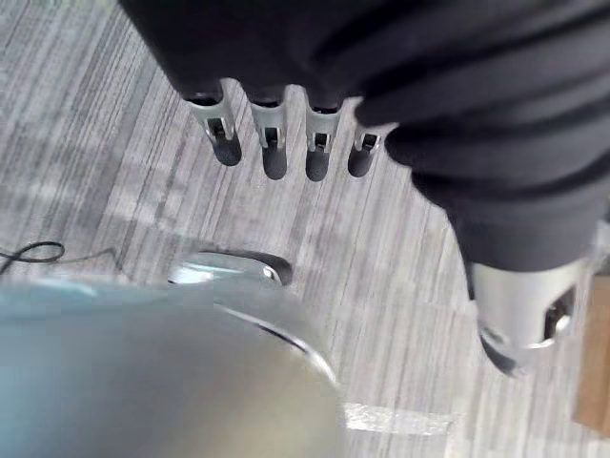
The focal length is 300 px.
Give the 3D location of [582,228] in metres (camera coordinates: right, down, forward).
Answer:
(0.052, -0.004, 0.057)

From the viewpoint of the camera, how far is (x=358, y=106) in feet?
0.22

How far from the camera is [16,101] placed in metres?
0.47

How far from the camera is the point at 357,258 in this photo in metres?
0.63

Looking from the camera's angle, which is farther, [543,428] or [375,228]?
[543,428]

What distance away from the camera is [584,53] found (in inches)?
1.61

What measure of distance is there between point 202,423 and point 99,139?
548 mm

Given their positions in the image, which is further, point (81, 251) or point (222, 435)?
point (81, 251)

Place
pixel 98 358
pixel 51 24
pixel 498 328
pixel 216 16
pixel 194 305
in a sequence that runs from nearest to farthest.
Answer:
pixel 216 16, pixel 498 328, pixel 98 358, pixel 194 305, pixel 51 24

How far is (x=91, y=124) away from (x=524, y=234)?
2.055ft

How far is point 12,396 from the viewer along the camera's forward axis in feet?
0.38

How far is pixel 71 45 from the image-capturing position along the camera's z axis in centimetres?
48.8

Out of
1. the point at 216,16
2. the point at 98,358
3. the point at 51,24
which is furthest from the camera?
the point at 51,24

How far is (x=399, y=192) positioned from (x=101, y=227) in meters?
0.58

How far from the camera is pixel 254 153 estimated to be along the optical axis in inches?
22.30

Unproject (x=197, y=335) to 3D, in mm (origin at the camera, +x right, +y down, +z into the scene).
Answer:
(-61, 47, 159)

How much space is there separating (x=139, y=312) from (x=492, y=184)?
0.598ft

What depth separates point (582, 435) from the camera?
33.86 inches

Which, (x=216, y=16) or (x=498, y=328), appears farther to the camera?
(x=498, y=328)

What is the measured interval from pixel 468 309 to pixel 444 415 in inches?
9.91

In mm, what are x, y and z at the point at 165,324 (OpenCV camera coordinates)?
(-79, 43, 162)

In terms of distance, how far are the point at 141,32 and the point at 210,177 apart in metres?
0.50

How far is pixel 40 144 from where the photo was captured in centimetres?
47.3
